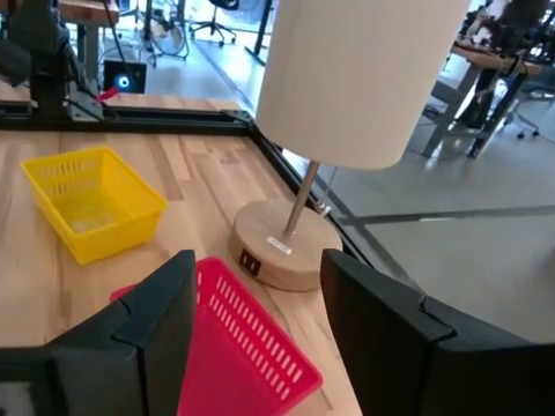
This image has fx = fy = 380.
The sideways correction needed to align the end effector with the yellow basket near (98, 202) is 18.6cm to the left.
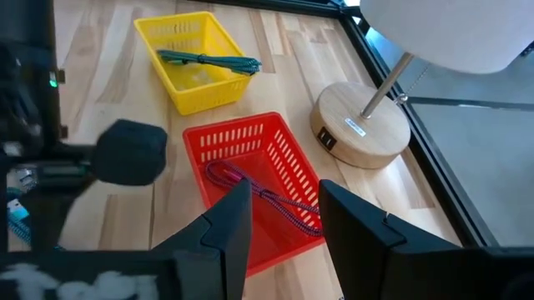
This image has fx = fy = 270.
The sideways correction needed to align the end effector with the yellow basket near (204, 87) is 8.3cm to the left.
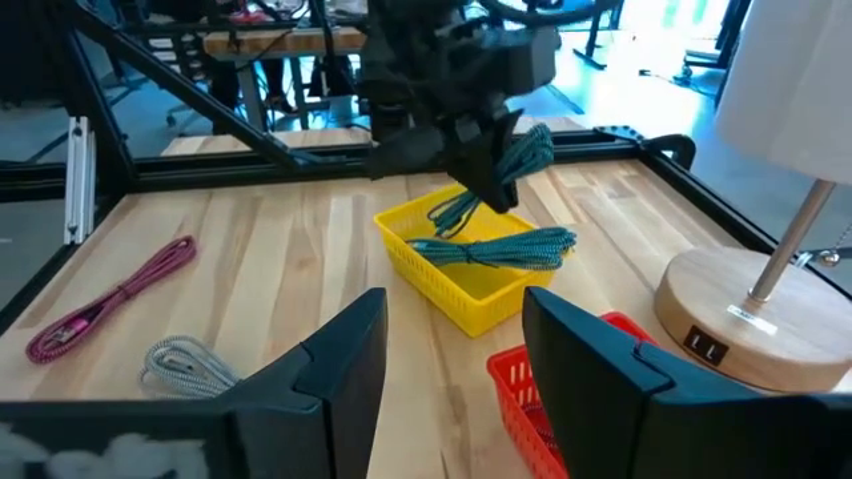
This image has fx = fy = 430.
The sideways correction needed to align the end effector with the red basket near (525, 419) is 4.6cm to the right.
